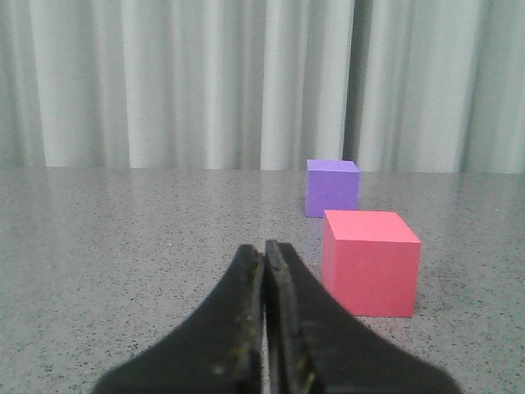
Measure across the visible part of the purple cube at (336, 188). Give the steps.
True size ≈ 6.1 cm
Opposite edges: (306, 187), (358, 190)
Size in pixels = √((358 - 306)² + (190 - 187)²) = 52 px
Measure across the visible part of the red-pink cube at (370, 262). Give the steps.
True size ≈ 8.2 cm
Opposite edges: (368, 315), (373, 211)
Size in pixels = √((373 - 368)² + (315 - 211)²) = 104 px
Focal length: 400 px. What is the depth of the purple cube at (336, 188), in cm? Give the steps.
Depth = focal length × true size / size in pixels = 400 × 6.1 / 52 = 46.9 cm
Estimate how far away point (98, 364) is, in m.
0.246
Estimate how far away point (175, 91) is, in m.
0.713
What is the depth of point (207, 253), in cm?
39.5
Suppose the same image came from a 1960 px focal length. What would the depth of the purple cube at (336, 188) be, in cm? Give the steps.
Depth = focal length × true size / size in pixels = 1960 × 6.1 / 52 = 229.9 cm
